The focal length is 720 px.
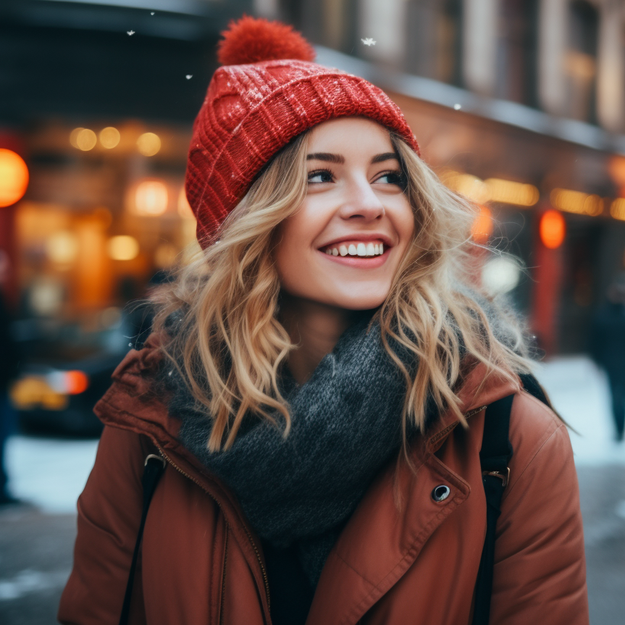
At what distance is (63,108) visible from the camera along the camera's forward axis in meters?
11.0

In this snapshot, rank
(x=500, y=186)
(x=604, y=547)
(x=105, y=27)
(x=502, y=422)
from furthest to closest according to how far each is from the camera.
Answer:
1. (x=500, y=186)
2. (x=105, y=27)
3. (x=604, y=547)
4. (x=502, y=422)

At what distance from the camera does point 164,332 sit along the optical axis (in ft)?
7.02

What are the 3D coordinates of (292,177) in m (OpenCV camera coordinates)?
(-0.05, -0.34, 1.83)

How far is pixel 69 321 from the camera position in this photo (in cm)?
1294

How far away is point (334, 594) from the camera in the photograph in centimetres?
157

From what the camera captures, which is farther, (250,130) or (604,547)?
(604,547)

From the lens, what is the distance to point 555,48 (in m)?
17.8

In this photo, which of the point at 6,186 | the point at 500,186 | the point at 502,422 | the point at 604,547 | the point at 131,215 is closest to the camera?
the point at 502,422

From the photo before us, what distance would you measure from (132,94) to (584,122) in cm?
1299

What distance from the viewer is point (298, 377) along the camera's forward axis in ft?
6.66

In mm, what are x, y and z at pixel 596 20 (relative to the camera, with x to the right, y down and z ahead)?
(7514, -7725, 18812)

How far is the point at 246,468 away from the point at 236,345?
1.19ft

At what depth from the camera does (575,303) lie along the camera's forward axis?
19420 millimetres

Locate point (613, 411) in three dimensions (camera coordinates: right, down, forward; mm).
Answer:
(3807, 1256, 9091)

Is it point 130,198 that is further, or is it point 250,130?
point 130,198

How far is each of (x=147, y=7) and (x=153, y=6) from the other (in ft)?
0.34

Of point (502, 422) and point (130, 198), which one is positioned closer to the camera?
point (502, 422)

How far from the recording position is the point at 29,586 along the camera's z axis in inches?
184

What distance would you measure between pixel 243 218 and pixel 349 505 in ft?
2.51

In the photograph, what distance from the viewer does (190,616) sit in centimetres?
164

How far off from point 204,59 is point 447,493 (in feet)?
35.3

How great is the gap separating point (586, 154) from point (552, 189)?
1946mm
